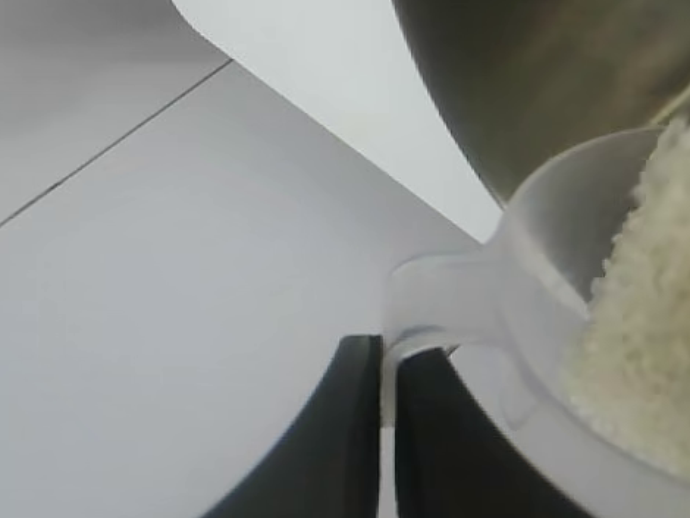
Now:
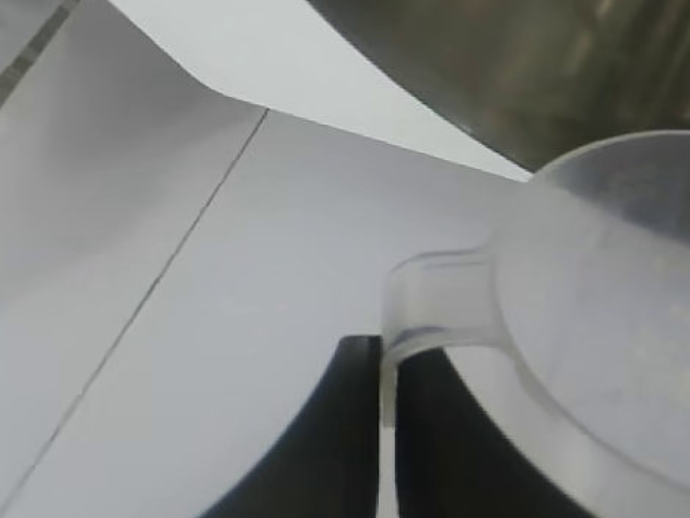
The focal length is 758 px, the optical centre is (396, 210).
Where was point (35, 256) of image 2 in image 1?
out of view
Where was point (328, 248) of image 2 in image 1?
[236, 223]
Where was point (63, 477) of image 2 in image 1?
out of view
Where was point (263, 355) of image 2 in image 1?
[133, 305]
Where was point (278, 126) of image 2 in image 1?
[230, 84]
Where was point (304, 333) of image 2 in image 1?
[183, 298]
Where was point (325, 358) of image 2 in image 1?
[195, 329]
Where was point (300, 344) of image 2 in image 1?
[175, 306]
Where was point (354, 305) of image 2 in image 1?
[243, 288]
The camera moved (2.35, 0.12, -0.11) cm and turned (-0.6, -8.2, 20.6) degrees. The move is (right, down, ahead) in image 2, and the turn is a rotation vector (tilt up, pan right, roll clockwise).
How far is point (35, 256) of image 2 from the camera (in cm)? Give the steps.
Same point in image 1: out of view, so can't triangulate
Depth: about 75.2 cm
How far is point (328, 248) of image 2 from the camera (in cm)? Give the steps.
Same point in image 1: (236, 223)
Lens distortion: small
Corrected for the turn = (236, 223) rotated by (0.6, 8.2, -20.6) degrees = (358, 250)
Shift in x = 358 - 328 = 30 px
Pixels from centre = 358 - 396 = -38 px
Depth = (focal length * move right - pixels from centre * move ahead) / shift = (758 * 2.35 - (-38) * (-0.11)) / 30 = (1781.3 - 4.18) / 30 = 1777.12 / 30 = 59.2 cm
